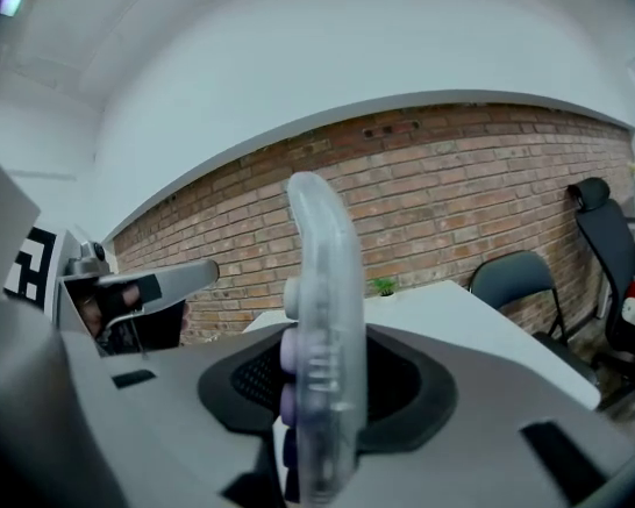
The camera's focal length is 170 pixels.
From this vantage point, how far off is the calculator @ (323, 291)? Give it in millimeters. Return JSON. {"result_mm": 86}
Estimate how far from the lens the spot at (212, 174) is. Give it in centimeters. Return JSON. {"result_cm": 73.1}
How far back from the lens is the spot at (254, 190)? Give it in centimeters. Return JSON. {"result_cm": 69.3}
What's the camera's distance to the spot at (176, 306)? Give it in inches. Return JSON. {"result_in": 5.7}
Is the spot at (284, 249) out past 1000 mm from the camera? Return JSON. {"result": false}
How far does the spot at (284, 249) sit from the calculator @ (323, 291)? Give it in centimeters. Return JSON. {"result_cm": 63.5}
